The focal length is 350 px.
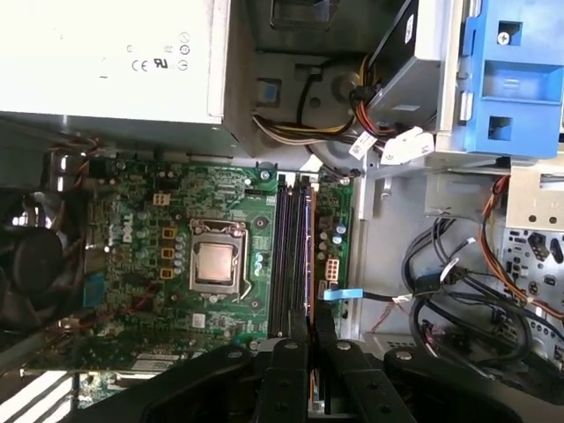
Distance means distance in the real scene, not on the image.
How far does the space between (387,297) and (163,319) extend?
208 millimetres

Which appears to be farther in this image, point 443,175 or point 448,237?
point 448,237

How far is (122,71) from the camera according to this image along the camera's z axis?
172mm

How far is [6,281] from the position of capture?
197 millimetres

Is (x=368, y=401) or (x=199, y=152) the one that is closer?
(x=368, y=401)

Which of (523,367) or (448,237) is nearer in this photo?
(523,367)

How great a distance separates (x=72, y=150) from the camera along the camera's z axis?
0.266 meters

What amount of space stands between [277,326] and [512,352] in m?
0.191

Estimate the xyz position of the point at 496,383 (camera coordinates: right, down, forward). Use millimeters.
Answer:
(56, 44, 90)

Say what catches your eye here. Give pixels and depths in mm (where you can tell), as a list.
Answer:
- ram (313,256)
- fan (35,265): 220 mm

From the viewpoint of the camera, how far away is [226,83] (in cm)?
17.5

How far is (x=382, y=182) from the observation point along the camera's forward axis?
329mm

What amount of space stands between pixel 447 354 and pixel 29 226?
0.307 meters

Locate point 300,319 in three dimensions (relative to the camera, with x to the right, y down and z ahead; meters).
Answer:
(0.008, 0.045, 0.150)

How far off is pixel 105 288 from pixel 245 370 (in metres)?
0.271

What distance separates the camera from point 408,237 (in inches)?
13.17

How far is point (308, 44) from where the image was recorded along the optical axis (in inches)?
11.83

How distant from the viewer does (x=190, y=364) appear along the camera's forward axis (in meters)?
0.100
